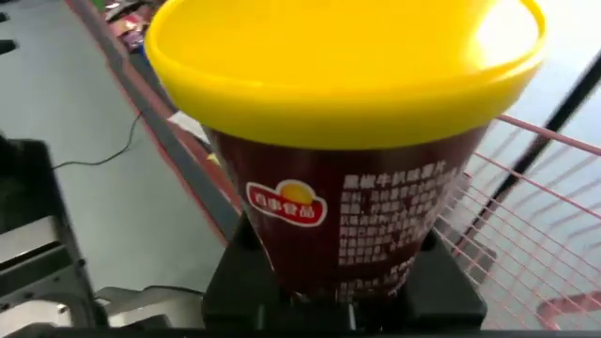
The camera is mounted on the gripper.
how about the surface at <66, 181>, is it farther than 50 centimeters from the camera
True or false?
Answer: true
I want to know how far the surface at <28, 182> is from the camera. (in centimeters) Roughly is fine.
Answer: That's 48 centimeters.
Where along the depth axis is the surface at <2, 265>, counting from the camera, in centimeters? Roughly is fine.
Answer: That's 39 centimeters.
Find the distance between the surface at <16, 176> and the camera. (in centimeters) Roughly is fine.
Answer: Roughly 49 centimeters from the viewpoint.
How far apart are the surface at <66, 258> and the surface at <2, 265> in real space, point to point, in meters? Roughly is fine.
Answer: Best guess: 0.07 meters.
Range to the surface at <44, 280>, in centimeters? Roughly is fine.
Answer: Looks like 40 centimeters.
